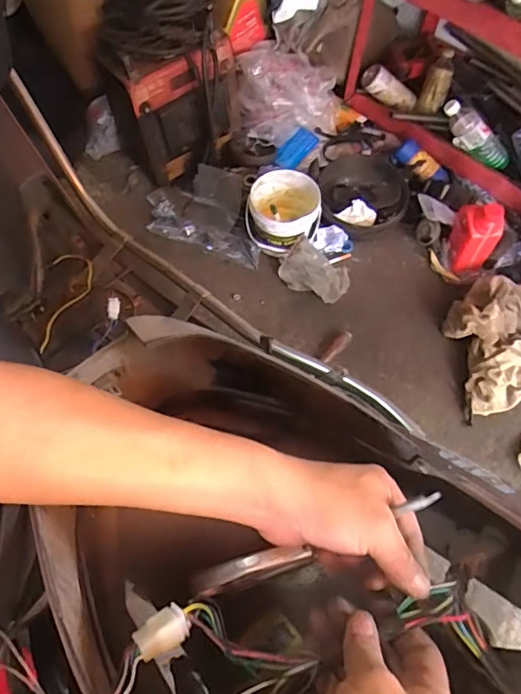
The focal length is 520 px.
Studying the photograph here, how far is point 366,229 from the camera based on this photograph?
1.30 meters

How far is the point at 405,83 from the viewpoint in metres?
1.36

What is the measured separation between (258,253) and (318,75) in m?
0.46

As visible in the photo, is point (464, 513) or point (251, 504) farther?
point (464, 513)

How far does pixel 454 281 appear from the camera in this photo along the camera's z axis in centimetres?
126.1

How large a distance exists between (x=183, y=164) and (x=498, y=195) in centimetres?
78.1

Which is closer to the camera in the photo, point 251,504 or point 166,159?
point 251,504

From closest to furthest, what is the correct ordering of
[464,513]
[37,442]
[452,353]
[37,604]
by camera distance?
[37,442] → [464,513] → [37,604] → [452,353]

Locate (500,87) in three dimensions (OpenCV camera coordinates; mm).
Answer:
(600, -654, 1332)

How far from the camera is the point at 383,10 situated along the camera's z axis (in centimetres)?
147.9

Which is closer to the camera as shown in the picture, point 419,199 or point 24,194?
point 24,194

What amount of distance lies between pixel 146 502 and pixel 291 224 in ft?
3.04

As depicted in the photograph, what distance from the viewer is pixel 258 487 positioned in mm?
330

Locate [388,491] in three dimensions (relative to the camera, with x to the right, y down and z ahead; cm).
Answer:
(8.4, 9.6, 35.4)

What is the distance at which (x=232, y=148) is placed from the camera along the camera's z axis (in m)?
1.43

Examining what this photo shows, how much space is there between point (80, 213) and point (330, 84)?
0.73m

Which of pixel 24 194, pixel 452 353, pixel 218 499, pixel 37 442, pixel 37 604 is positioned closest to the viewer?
pixel 37 442

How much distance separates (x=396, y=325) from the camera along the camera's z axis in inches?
47.20

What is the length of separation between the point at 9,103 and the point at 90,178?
58.3cm

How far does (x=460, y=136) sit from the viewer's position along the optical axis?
1.25 metres

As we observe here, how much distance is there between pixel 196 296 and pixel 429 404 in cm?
60.0

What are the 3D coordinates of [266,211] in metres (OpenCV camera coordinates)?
(0.014, -0.326, 1.241)

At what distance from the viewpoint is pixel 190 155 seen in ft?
4.30
